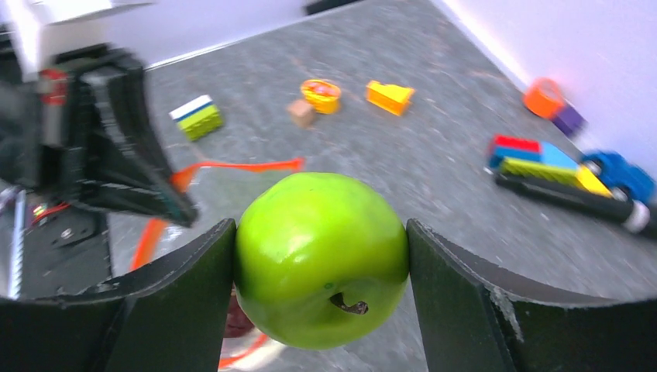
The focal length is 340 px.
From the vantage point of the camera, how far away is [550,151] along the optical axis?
47.6 centimetres

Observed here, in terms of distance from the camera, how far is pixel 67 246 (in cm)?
46.8

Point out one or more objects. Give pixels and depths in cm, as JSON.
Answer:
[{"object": "green apple", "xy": [321, 256], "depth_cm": 11.3}]

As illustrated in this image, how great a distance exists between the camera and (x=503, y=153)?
18.86 inches

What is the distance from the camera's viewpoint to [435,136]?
1.769ft

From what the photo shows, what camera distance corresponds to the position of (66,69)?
0.584 ft

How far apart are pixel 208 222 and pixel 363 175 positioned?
23.9 cm

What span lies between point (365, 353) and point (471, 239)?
20.5 cm

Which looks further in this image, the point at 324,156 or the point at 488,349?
the point at 324,156

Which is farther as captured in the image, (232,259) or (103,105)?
(103,105)

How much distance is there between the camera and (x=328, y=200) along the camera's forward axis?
124 millimetres

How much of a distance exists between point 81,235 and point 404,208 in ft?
1.509

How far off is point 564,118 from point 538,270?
260 mm

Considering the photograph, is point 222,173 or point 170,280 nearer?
point 170,280

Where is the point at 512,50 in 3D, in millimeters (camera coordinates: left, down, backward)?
(-339, -249, -606)

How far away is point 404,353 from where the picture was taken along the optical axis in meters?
0.387

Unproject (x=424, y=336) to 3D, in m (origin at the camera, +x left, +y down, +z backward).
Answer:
(-0.035, 0.054, -0.120)

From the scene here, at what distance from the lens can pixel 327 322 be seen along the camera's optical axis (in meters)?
0.126
